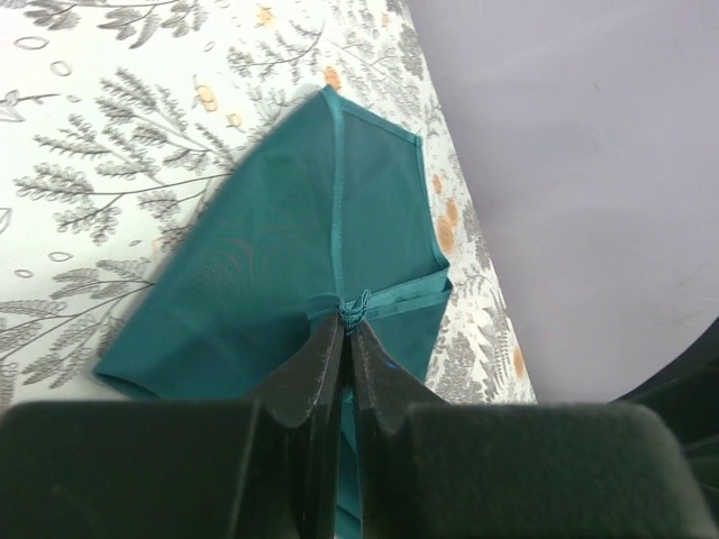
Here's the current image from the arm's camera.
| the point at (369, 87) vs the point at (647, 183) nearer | The point at (369, 87) |
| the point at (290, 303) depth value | 248 millimeters |
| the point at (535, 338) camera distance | 621 millimeters |
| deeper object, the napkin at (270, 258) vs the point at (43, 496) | The napkin at (270, 258) |
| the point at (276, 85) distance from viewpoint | 274 millimeters |
